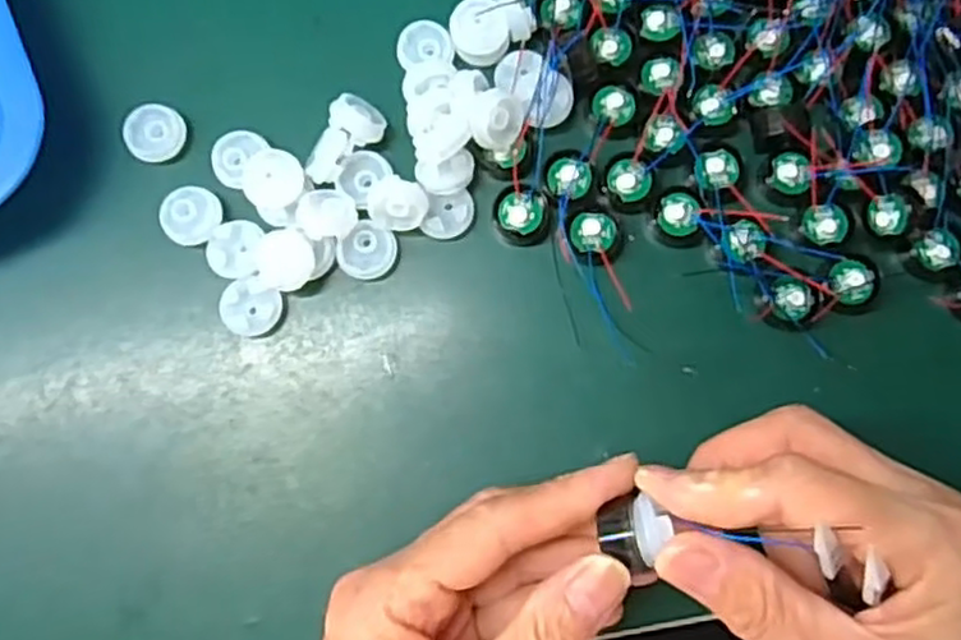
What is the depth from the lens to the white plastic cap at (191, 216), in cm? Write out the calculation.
Edge pixels: (158, 216), (223, 216)
Physical span parallel to the image plane ≈ 2.3 cm
Span in pixels = 223 - 158 = 65 px
Focal length ≈ 850 px
Depth = focal length × physical span / span in pixels = 850 × 2.3 / 65 = 30.1 cm
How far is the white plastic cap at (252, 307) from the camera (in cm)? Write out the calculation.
Edge pixels: (218, 307), (285, 307)
Physical span parallel to the image plane ≈ 2.4 cm
Span in pixels = 285 - 218 = 67 px
Depth = focal length × physical span / span in pixels = 850 × 2.4 / 67 = 30.4 cm
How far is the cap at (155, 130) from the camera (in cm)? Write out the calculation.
Edge pixels: (121, 134), (188, 134)
Physical span parallel to the image plane ≈ 2.5 cm
Span in pixels = 188 - 121 = 67 px
Depth = focal length × physical span / span in pixels = 850 × 2.5 / 67 = 31.7 cm
